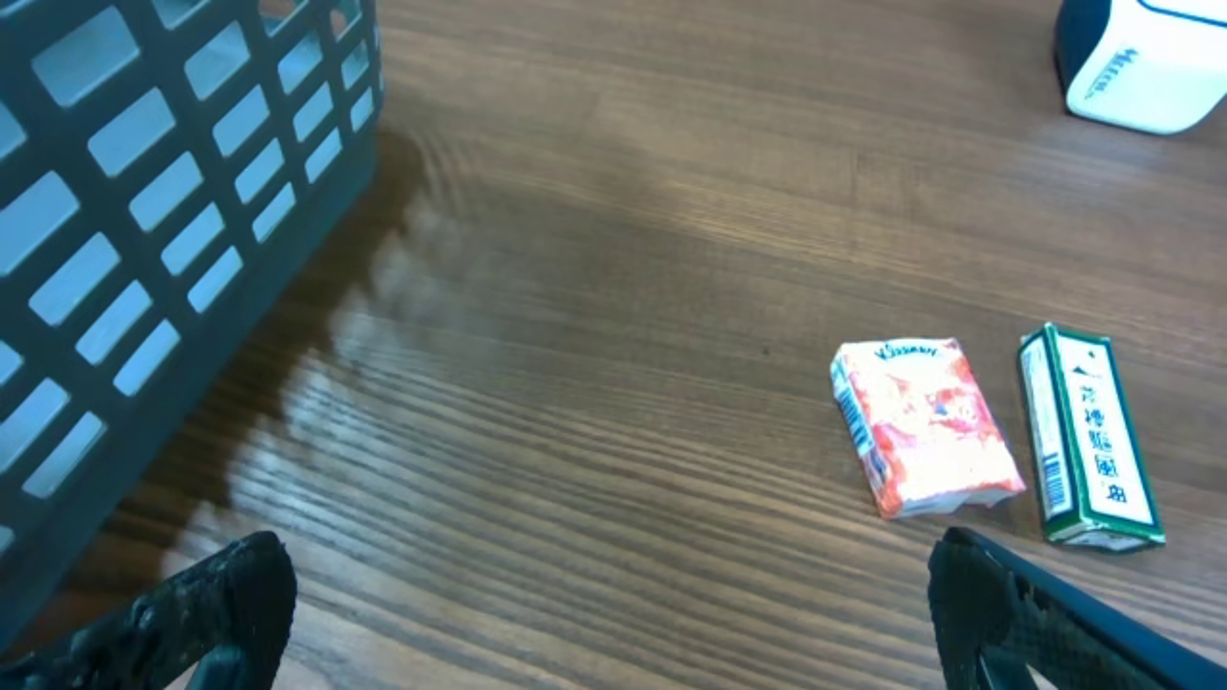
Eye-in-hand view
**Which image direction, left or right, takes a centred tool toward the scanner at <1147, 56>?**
right

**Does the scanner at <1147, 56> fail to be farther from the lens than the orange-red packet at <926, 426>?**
no

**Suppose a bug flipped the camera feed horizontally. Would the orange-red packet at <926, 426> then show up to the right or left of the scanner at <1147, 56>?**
right

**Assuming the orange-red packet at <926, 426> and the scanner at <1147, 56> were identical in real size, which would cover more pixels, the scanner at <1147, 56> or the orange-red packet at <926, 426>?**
the orange-red packet

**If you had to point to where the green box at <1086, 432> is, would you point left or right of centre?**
right

